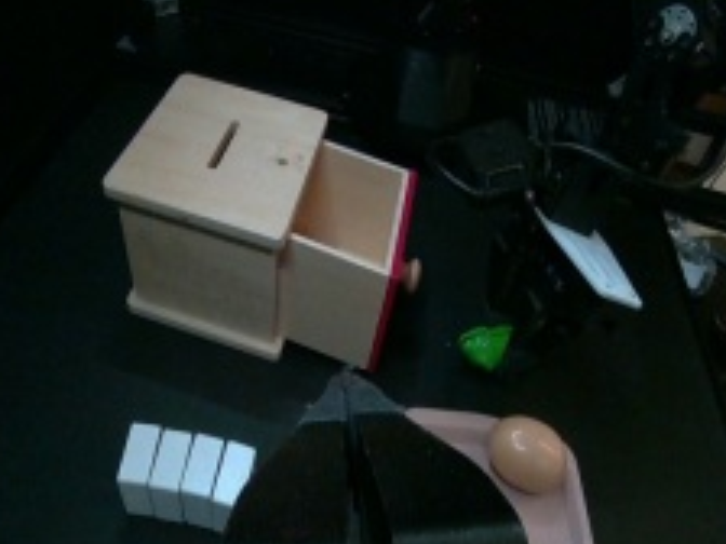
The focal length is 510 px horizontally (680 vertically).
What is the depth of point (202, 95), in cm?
44.4
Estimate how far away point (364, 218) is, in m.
0.465
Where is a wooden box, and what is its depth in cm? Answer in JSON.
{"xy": [244, 228], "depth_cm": 35.9}
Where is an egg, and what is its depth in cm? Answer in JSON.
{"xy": [526, 454], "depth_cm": 35.9}
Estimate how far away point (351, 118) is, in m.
0.643
